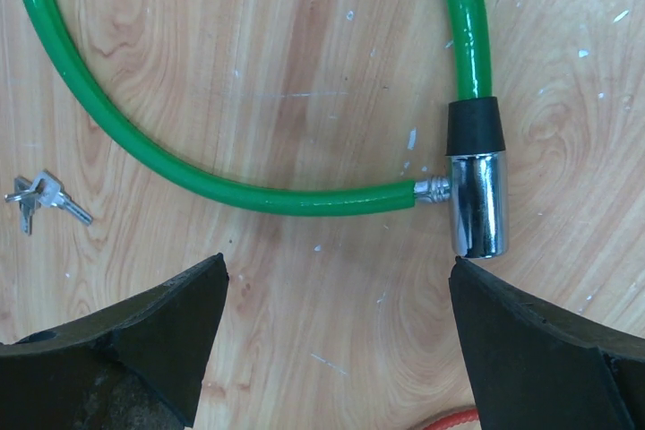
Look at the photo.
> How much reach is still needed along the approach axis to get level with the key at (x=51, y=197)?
7.5 centimeters
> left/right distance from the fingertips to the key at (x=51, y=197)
17.4 centimeters left
